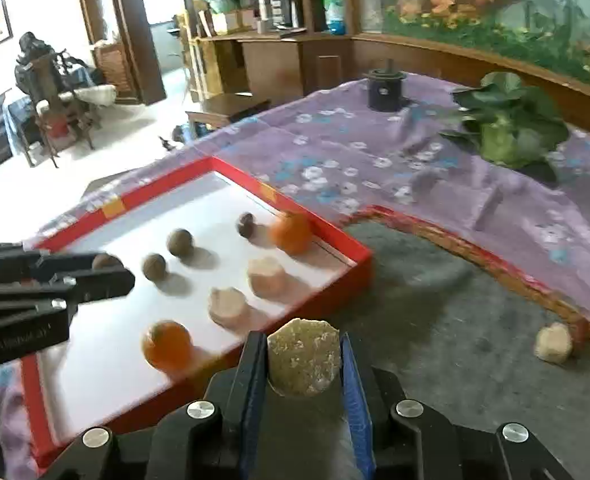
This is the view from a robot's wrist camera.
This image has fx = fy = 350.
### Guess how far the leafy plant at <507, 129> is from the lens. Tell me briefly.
Around 1.1 feet.

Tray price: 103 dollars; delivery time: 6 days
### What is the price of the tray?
The tray costs 103 dollars.

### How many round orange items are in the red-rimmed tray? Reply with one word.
Two

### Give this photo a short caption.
Gripper holding a pale chunk

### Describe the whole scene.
A black gripper holds a pale, rough chunk above a table with a purple floral cloth and a grey mat. Beside it, a white tray with a red rim holds orange, brown and pale items, with another dark gripper reaching in from the left. A leafy green plant and a small black pot sit further back, with furniture in the room behind.

